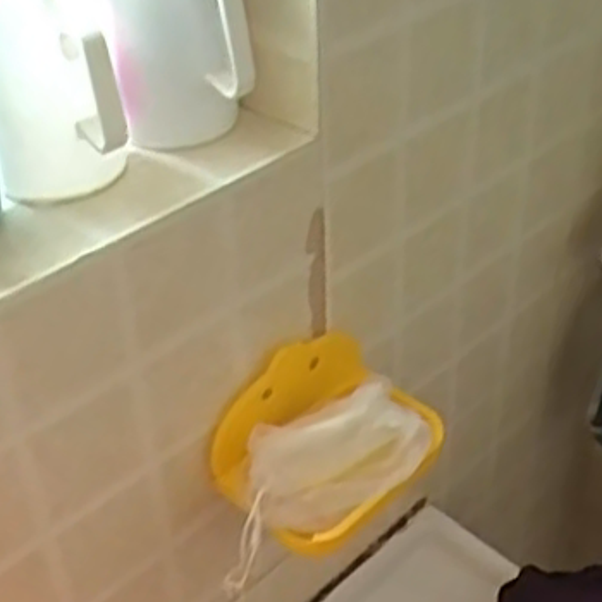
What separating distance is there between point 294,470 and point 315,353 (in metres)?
0.083

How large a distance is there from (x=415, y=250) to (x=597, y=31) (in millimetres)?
227

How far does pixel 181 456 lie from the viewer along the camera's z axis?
1.949ft

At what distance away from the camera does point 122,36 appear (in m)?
0.542

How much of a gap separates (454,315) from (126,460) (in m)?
0.306

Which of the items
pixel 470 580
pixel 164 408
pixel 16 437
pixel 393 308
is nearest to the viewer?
pixel 16 437

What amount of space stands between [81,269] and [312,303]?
18.6 centimetres

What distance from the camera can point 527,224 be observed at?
779 mm

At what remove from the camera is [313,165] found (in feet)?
1.896

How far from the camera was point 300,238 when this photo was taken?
59.8 cm

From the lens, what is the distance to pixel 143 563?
0.601 m

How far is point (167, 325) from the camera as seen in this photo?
0.545 meters

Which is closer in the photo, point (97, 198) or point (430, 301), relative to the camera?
point (97, 198)

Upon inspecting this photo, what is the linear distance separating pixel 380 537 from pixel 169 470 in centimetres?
28.6

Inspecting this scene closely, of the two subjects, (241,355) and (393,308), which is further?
(393,308)

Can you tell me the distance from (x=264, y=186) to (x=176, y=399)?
0.135 meters

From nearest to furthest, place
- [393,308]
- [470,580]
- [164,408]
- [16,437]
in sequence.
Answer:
[16,437]
[164,408]
[393,308]
[470,580]

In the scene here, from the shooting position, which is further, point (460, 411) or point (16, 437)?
point (460, 411)

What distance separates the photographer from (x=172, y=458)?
23.17 inches

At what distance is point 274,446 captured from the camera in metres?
0.581

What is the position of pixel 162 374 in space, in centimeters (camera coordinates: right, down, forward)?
(-8.0, 4.2, 55.9)

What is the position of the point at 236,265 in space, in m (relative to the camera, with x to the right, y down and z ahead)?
(-0.037, -0.020, 0.565)

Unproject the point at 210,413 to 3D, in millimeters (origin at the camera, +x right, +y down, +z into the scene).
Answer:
(-56, 69, 598)
